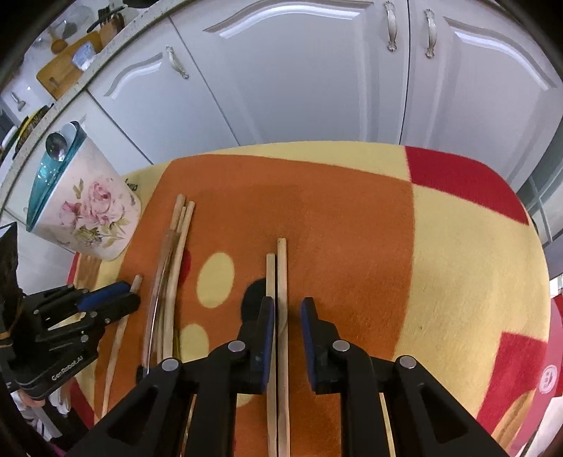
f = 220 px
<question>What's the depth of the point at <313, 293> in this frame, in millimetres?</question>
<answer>131</answer>
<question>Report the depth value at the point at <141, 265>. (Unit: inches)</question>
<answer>7</answer>
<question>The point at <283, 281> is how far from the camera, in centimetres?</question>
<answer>14</answer>
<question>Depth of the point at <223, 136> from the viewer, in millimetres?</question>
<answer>559</answer>
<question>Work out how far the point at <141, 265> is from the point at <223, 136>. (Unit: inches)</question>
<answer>20</answer>
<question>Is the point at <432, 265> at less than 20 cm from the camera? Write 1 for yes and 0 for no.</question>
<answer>1</answer>
